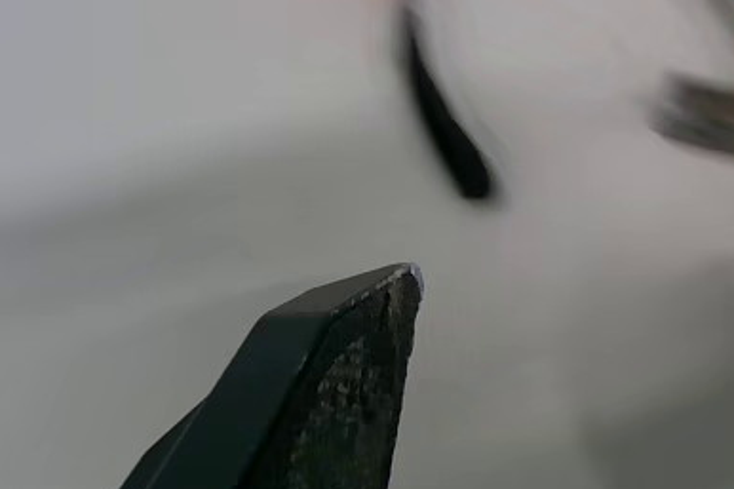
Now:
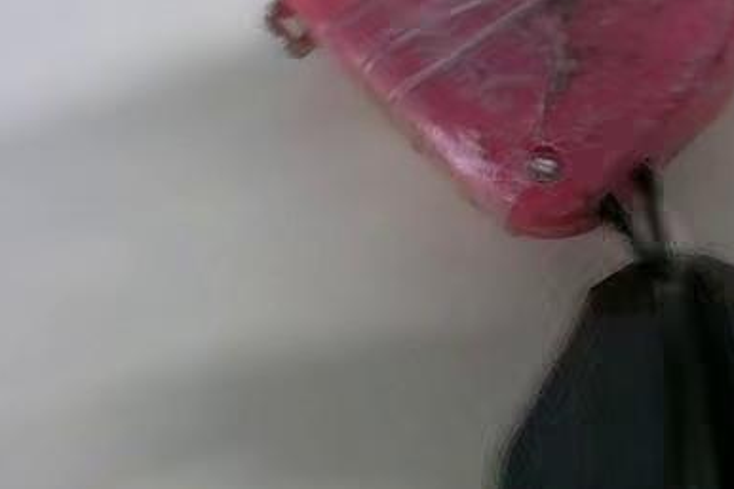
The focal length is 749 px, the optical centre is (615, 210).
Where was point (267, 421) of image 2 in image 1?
out of view
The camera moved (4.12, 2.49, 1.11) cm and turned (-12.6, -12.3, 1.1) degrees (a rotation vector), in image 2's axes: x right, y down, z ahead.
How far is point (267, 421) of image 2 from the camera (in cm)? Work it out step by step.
Match in image 1: out of view, so can't triangulate
Estimated depth ~ 9.4 cm
